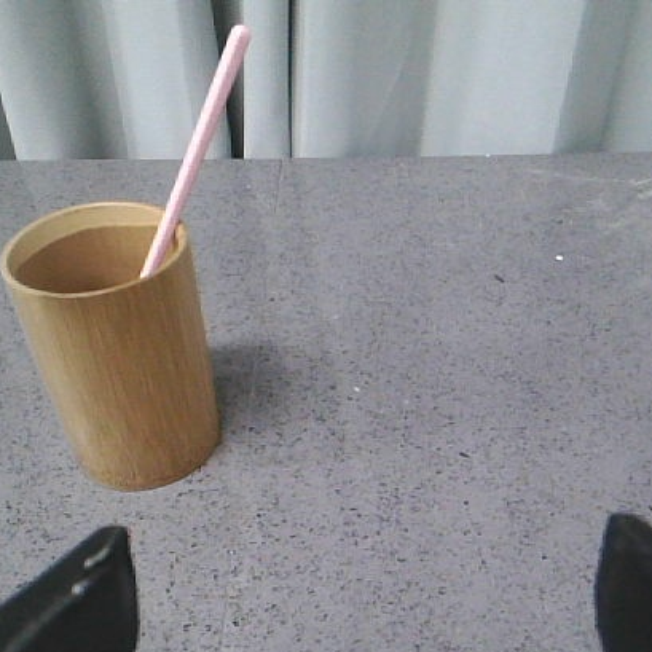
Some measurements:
Input: How far is the bamboo holder from me, looking through this camera?
(A) 28 inches
(B) 14 inches
Output: B
Input: What length does the bamboo holder have?
(A) 6 inches
(B) 10 inches
Output: A
Input: Tell me if the bamboo holder would slide into a 1.3 inches opening without touching the sides.
(A) No
(B) Yes
Output: A
